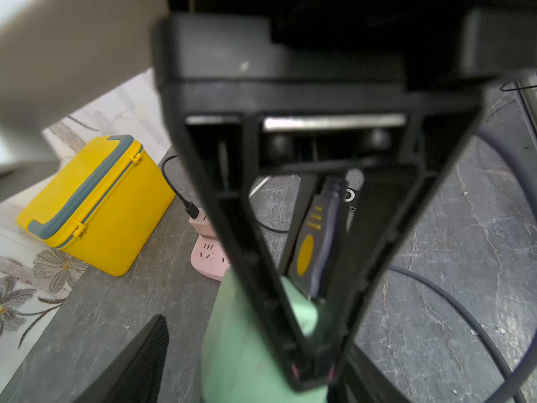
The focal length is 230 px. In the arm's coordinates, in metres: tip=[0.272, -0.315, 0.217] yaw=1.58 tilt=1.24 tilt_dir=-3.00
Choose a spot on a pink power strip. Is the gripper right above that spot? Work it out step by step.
Pink power strip: at (209, 259)
Where the gripper would land: (312, 383)
Gap right in the picture ≈ -0.117 m
Gap up in the picture ≈ 0.141 m
Picture right, in the arm's axes = (cos(yaw), sin(yaw)) = (cos(1.58), sin(1.58)) = (-0.009, 1.000)
Picture up, in the arm's axes = (-sin(yaw), cos(yaw)) = (-1.000, -0.009)
Move = gap right × picture right + gap up × picture up = -0.117 × (-0.009, 1.000) + 0.141 × (-1.000, -0.009) = (-0.140, -0.118) m
New position = tip + move = (0.272, -0.315) + (-0.140, -0.118) = (0.132, -0.433) m
Length of the move = √((-0.140)² + (-0.118)²) = 0.183 m
Lined up (within 0.02 m)? 0.183 ≥ 0.02, so no
